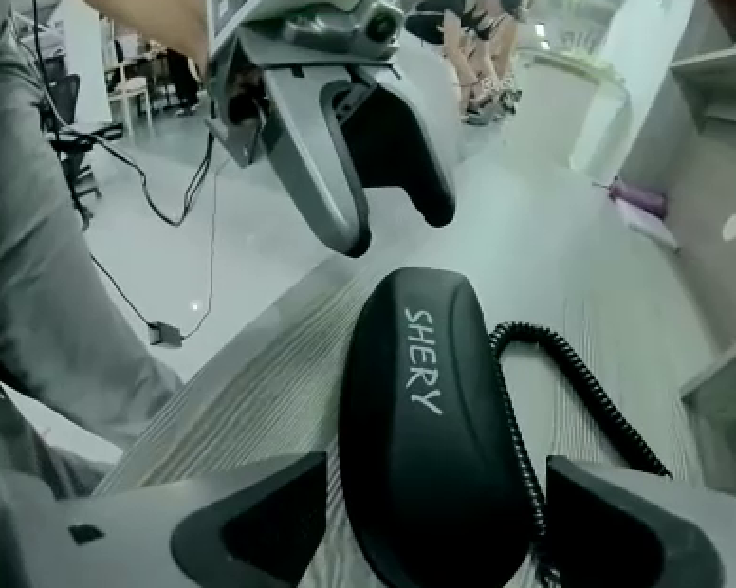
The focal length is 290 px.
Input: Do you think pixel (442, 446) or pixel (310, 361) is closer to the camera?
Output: pixel (442, 446)
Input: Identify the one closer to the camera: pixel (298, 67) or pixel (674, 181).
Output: pixel (298, 67)
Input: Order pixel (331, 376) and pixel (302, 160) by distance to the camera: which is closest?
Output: pixel (302, 160)
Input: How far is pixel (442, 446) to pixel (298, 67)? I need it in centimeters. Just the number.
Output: 18.0
